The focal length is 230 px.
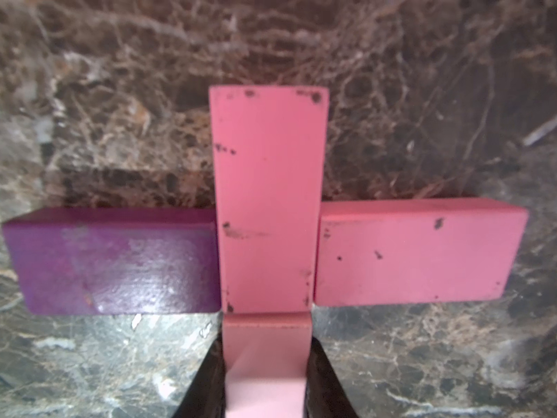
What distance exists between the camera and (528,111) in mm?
80

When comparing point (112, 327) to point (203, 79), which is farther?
point (112, 327)

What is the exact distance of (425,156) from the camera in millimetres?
80

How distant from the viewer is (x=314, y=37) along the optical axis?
0.067m

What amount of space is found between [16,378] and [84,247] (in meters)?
0.083

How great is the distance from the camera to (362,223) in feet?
0.226

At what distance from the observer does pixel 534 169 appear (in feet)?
0.281

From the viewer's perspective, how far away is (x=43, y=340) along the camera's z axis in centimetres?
8.6

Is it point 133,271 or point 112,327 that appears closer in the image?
point 133,271

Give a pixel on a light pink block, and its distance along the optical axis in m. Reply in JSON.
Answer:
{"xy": [265, 376], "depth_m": 0.081}

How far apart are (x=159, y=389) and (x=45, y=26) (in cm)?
12.6

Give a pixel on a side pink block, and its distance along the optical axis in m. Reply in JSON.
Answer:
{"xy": [416, 253], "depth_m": 0.074}

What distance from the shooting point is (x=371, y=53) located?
0.229 feet

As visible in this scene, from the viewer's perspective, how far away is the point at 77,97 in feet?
0.212

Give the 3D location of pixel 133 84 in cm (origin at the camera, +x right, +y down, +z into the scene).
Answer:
(-4.2, -3.3, 6.5)

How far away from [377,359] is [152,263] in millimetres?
100

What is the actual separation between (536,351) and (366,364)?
0.251 feet

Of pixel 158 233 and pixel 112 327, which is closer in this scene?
pixel 158 233

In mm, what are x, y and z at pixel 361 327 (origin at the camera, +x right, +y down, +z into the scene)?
(34, 46, 98)

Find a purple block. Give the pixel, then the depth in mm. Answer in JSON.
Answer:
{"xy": [112, 260], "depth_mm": 65}
